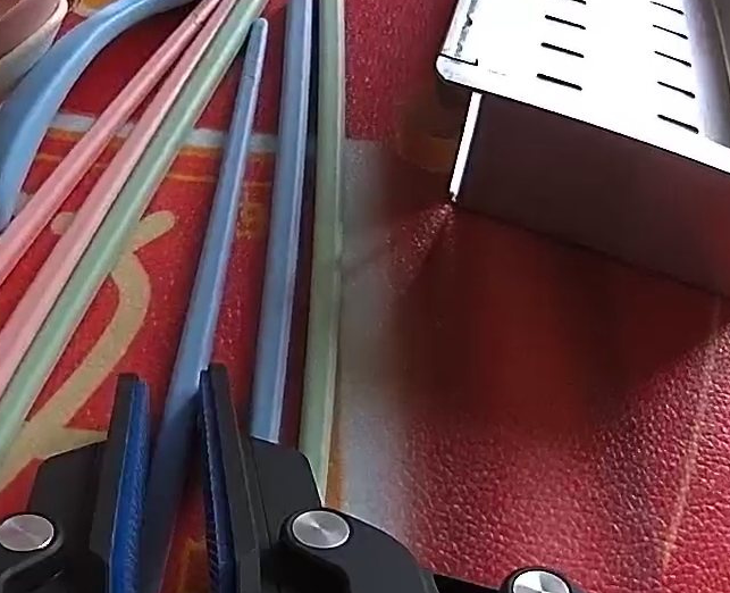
<question>Report the point-to-point distance between the blue chopsticks at pixel (285,191) and the steel tray at pixel (637,182). Measure in cm. No need to be exact.</question>
<answer>8</answer>
<question>what depth is the blue spoon at pixel (77,47) at
Measure in cm. No need to be exact.</question>
<answer>15</answer>
<question>In this photo, does the steel tray at pixel (637,182) lie less than 7 centimeters from the point the shot was taken from? Reply YES or NO.</question>
<answer>NO.</answer>
<question>pixel (50,200) or pixel (666,40) nearer to camera</question>
<answer>pixel (50,200)</answer>
<question>Seen from the camera, which is farther off, pixel (411,511) or pixel (24,68)?</question>
<answer>pixel (24,68)</answer>
